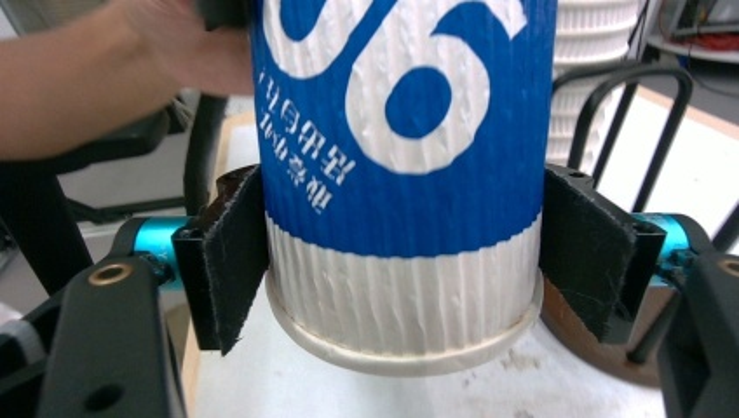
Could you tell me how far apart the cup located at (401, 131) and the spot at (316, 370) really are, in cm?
That's roughly 18.1 centimeters.
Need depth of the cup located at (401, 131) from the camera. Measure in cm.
The camera is 7.0 centimeters from the cup located at (401, 131).
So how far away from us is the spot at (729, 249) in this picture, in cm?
14.1 centimeters or so.
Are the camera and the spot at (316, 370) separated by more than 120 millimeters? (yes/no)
yes
